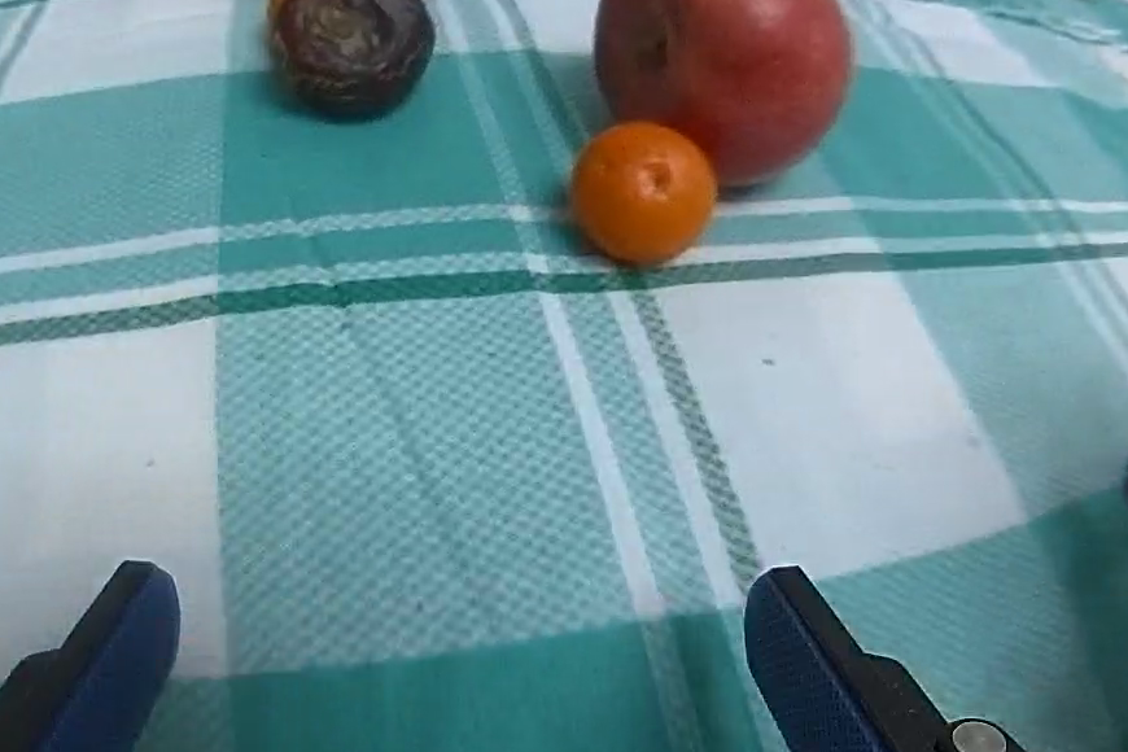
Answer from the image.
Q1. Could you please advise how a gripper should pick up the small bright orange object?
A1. Close the fingers gently around its sides so that it isn't squashed or sent rolling.

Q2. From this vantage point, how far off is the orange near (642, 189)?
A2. About 17.0 centimetres.

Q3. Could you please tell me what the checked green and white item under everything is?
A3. A tablecloth

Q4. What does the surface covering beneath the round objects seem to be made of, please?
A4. Woven fabric

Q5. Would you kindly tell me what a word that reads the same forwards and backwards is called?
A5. A palindrome

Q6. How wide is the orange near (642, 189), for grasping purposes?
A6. About 3.4 centimetres.

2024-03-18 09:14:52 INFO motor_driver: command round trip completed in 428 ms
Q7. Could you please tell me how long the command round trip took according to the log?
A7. 428 ms

